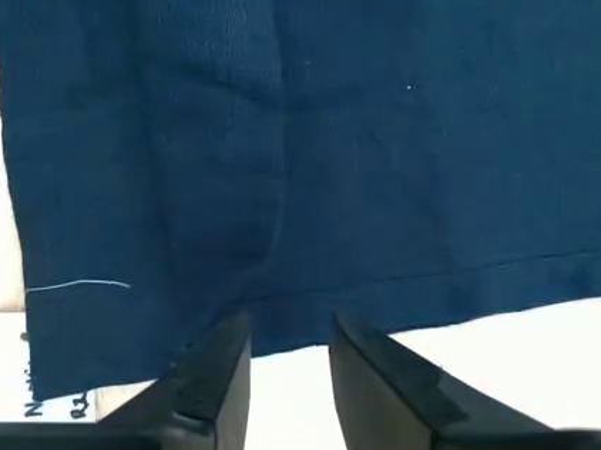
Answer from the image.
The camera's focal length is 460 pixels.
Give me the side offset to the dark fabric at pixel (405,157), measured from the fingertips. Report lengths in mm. right 33 millimeters
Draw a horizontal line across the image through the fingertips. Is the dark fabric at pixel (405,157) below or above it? above
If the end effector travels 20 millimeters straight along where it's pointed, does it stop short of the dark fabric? yes
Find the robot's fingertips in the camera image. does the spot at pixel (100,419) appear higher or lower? lower
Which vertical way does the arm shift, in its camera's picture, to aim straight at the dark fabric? up
